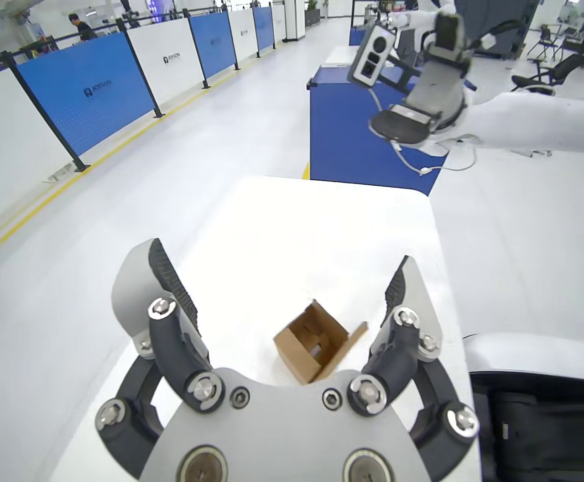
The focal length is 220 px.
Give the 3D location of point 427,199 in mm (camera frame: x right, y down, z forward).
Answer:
(403, -133, 602)

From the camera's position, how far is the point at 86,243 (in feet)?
4.968

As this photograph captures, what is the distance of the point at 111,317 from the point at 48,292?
1.854 ft

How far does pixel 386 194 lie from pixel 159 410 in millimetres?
713

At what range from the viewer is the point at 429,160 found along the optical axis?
95.5 cm

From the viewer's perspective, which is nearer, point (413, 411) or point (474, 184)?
point (413, 411)

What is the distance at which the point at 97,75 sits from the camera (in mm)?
2213

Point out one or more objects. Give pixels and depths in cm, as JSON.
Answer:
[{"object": "blue cabinet", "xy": [356, 137], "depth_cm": 95.6}, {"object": "carton", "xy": [315, 348], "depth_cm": 36.3}]

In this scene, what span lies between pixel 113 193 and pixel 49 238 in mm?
600

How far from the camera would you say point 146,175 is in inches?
81.83

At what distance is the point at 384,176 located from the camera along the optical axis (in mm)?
1058

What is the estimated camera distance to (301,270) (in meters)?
0.488

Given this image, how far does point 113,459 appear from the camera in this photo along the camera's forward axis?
28.9cm

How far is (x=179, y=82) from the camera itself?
10.847ft

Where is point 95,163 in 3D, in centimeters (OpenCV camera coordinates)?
(-215.8, -95.5, 237.0)

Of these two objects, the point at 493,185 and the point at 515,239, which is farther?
the point at 493,185

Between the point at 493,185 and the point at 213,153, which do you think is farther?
the point at 213,153

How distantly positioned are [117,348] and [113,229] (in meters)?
0.960
